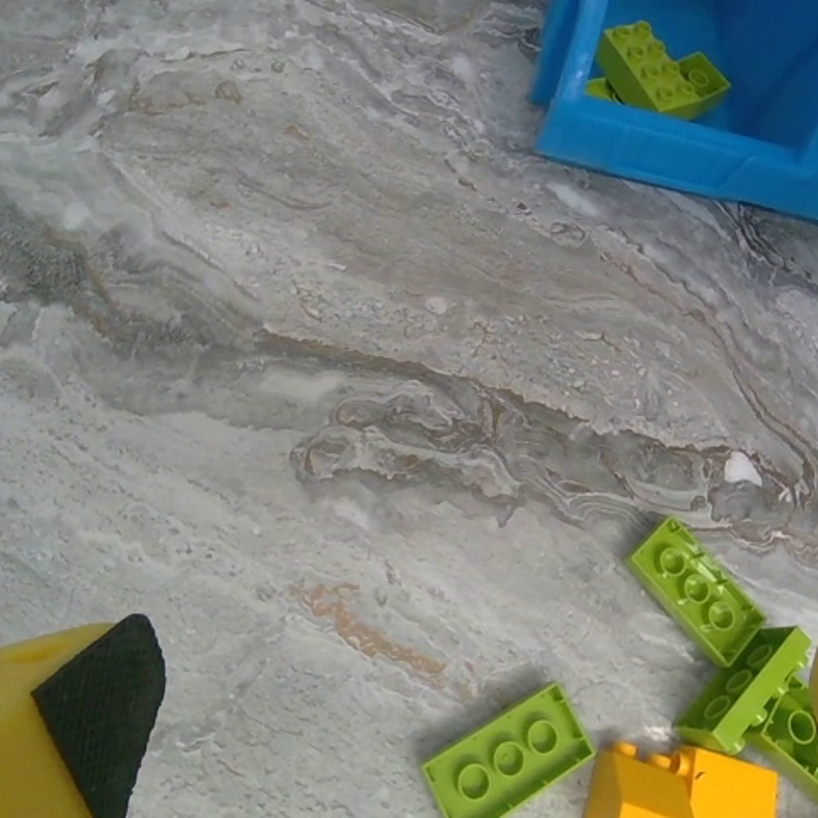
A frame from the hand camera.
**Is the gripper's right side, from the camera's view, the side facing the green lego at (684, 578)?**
yes

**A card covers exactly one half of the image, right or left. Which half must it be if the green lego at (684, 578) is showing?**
left

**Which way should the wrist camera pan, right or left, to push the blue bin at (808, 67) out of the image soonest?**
left

